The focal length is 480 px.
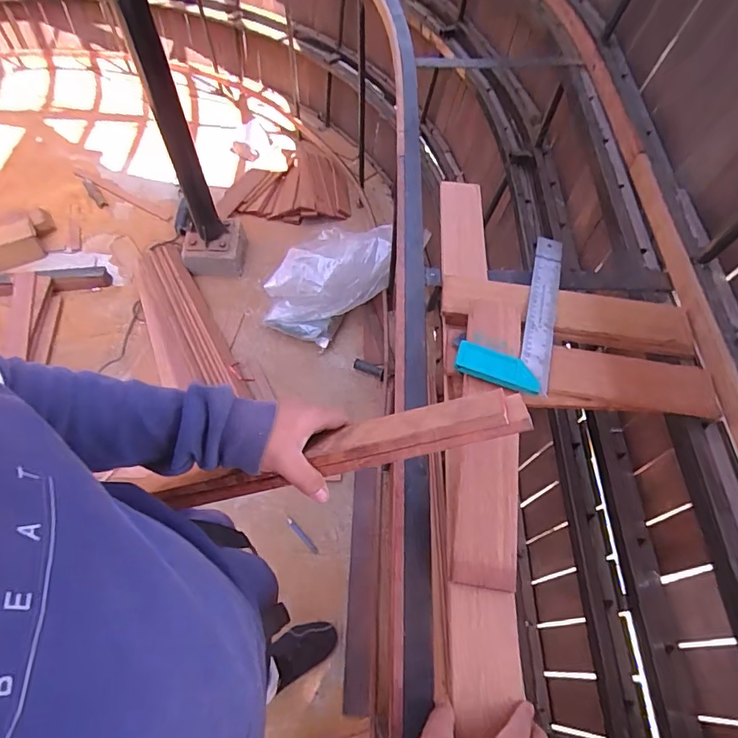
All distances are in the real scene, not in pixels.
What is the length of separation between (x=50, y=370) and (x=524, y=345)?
1.652 ft

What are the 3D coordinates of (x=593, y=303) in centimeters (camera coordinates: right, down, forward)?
(30.5, -8.9, 65.1)

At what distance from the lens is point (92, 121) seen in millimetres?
2125

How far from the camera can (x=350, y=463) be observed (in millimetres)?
432

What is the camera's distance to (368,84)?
6.250 ft

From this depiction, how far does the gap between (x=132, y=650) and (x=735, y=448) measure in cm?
64.4

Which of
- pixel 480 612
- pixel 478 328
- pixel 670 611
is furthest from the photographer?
pixel 670 611

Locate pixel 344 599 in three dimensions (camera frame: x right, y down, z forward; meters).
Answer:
(-0.063, 0.585, 1.215)

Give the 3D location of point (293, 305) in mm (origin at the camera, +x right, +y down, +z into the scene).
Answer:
(-240, -201, 1526)

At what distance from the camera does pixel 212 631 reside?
12.81 inches

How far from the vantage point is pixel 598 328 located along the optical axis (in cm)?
62.5

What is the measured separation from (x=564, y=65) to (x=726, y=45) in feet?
1.134

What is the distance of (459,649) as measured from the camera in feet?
1.480

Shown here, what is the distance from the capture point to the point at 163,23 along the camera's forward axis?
7.453 feet

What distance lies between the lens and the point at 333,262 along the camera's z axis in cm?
147.0

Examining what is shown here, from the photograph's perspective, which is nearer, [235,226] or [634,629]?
[634,629]

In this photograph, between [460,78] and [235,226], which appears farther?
[235,226]

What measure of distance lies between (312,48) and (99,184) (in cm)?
106.8

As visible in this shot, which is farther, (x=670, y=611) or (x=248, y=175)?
(x=248, y=175)

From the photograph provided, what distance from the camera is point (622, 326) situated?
62.9 centimetres

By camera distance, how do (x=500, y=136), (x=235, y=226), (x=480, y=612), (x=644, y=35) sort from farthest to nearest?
(x=235, y=226), (x=500, y=136), (x=644, y=35), (x=480, y=612)

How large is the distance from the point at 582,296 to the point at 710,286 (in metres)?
0.198

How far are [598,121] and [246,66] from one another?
197.8 cm
